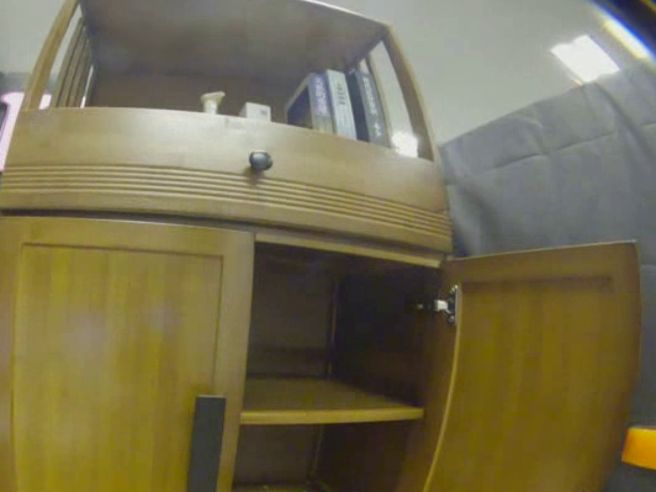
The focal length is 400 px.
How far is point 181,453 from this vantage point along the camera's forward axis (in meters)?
0.35

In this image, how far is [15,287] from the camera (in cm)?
30.6

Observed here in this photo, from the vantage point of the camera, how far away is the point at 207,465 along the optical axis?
332 millimetres

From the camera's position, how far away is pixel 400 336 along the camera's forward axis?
625 millimetres

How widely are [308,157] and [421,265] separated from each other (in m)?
0.22

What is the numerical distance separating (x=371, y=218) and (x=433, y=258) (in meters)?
0.12

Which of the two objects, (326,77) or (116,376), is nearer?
(116,376)

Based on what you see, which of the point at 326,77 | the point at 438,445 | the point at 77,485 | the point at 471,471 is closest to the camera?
the point at 77,485

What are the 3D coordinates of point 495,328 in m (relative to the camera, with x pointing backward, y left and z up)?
(-0.456, -0.217, -0.097)

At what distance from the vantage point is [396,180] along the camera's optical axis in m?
0.55

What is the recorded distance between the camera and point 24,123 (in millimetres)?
355

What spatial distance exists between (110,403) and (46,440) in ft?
0.30

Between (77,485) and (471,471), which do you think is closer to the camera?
(77,485)

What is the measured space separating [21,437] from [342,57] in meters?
1.00

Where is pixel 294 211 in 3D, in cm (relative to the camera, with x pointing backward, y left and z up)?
(-46.6, 3.8, 4.6)

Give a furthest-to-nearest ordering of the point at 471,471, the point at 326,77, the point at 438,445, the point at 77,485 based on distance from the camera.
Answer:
the point at 326,77 → the point at 438,445 → the point at 471,471 → the point at 77,485

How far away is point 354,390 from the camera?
64.8 centimetres

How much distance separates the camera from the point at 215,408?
0.35 meters

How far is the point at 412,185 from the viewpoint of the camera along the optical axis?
0.56 metres

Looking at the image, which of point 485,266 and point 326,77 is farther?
point 326,77

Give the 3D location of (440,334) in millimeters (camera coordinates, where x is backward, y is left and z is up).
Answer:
(-534, -166, -127)

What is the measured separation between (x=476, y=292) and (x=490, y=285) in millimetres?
26

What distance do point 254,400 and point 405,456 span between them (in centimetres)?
26.3
